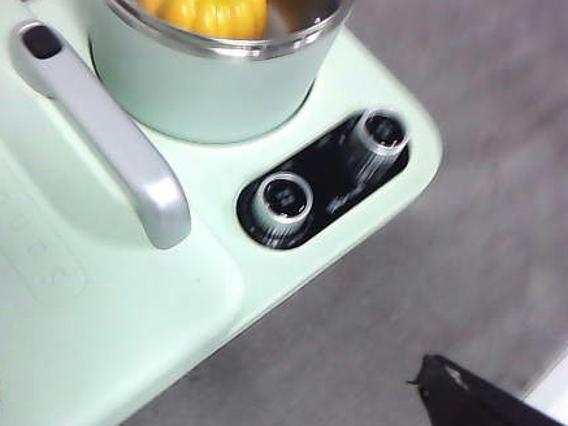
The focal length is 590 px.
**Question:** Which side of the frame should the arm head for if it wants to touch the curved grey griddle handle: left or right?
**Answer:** left

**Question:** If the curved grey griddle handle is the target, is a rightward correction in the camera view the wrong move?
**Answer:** yes

